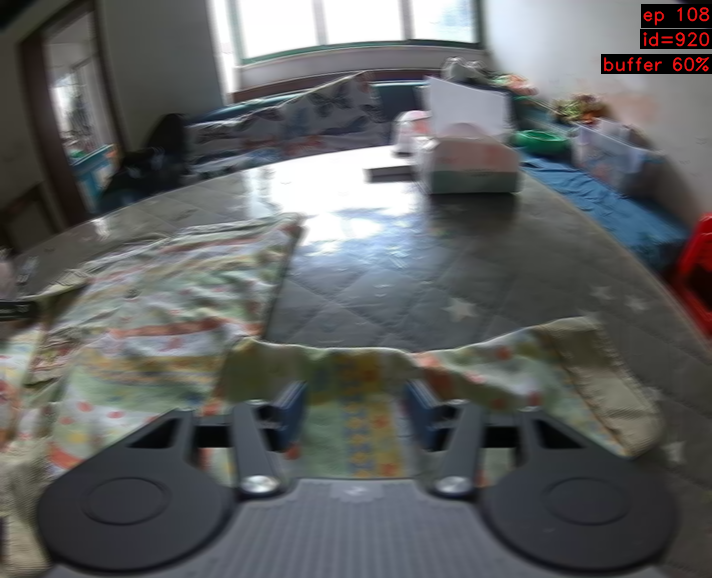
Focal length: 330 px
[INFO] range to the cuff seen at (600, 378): 15.6 cm
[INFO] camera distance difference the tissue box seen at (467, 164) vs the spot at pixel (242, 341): 14.7 cm
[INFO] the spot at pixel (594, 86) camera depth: 117.7 cm
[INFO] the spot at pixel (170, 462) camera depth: 5.7 cm
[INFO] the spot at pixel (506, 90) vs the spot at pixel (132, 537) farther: The spot at pixel (506, 90)
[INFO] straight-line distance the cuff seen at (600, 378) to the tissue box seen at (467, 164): 27.7 cm
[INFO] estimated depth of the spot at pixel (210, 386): 18.0 cm
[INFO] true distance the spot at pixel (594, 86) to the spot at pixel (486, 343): 207.2 cm
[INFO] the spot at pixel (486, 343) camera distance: 18.1 cm
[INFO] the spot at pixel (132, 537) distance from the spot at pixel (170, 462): 2.3 cm
